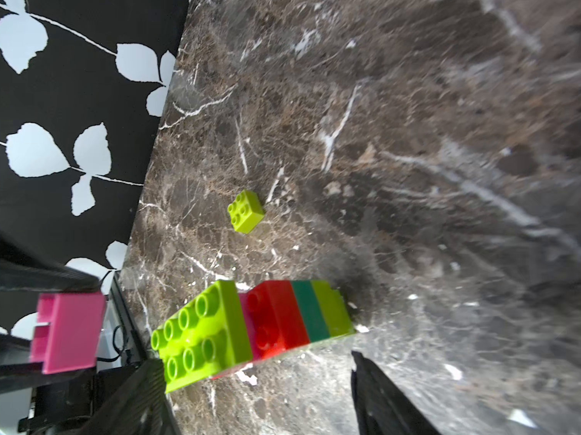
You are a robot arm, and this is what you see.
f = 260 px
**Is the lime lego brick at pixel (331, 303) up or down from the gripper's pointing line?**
Down

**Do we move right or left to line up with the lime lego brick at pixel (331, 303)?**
Right

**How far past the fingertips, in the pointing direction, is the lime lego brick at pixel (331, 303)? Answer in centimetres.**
~7 cm

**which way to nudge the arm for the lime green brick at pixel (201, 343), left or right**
Left

